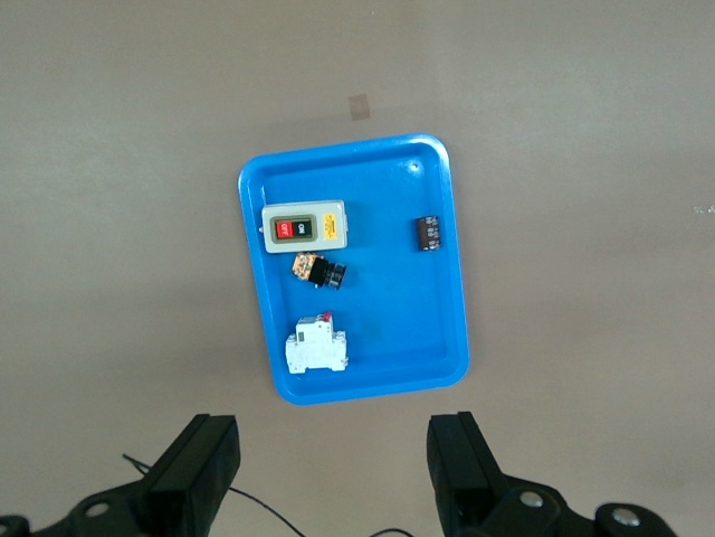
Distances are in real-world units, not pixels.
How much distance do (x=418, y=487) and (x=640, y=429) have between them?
13.30 inches

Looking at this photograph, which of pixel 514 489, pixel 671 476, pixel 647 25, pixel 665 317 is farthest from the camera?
pixel 671 476

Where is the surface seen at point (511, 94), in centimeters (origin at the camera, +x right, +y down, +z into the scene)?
(19.0, -22.6, 54.4)

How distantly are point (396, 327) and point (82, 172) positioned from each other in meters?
0.46

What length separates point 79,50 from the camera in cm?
53.3

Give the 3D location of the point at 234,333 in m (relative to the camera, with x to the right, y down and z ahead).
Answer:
(-0.176, 0.084, 0.601)

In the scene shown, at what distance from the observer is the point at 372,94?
0.54 meters

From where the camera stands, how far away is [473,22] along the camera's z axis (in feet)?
1.74

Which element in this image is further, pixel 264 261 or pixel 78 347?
pixel 78 347

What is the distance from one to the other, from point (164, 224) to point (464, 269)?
15.93 inches

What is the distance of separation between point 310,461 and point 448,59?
58.2cm

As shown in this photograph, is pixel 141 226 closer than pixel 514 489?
No

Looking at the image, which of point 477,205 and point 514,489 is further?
point 477,205

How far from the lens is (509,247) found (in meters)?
0.58

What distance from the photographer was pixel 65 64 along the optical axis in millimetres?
536

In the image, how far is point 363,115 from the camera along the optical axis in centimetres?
54.9

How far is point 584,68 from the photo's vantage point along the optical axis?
1.768ft

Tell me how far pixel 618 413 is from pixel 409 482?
0.32 meters

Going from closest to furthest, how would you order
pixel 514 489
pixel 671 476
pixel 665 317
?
pixel 514 489
pixel 665 317
pixel 671 476

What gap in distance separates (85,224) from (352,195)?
1.174 feet

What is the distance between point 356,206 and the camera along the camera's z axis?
569 mm

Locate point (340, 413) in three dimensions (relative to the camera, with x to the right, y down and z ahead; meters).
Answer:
(-0.030, 0.201, 0.623)

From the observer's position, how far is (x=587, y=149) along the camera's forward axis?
0.56 meters
